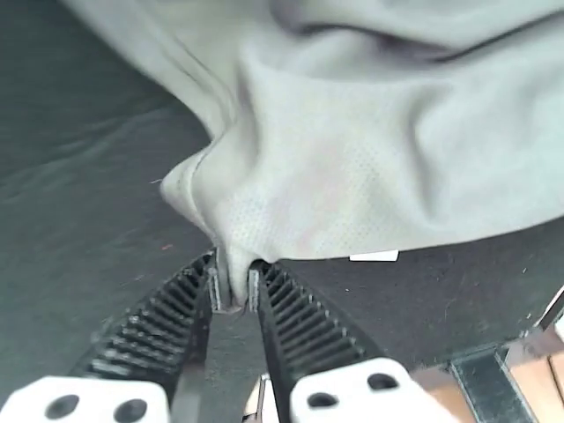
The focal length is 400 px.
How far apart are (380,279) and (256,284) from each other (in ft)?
0.407

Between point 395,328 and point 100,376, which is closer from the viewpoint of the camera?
point 100,376

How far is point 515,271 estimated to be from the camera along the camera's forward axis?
22.9 centimetres

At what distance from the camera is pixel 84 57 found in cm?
16.6

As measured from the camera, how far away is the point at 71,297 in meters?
0.225

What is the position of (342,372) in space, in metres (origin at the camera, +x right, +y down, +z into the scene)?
(0.014, 0.034, 0.082)

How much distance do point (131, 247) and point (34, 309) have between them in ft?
0.236

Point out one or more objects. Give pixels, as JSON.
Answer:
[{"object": "grey shirt", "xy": [352, 158]}]

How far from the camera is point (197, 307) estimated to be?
105 mm

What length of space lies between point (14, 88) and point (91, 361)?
0.462 feet

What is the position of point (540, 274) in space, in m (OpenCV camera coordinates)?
(0.155, 0.039, 0.231)

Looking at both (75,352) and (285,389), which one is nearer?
(285,389)

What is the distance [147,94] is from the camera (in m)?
0.174

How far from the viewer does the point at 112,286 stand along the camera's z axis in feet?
0.738

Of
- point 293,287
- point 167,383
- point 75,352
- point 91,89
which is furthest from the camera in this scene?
point 75,352

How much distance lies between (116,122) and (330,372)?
0.146m

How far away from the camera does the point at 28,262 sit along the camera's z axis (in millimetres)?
214

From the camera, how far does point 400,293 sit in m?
0.232
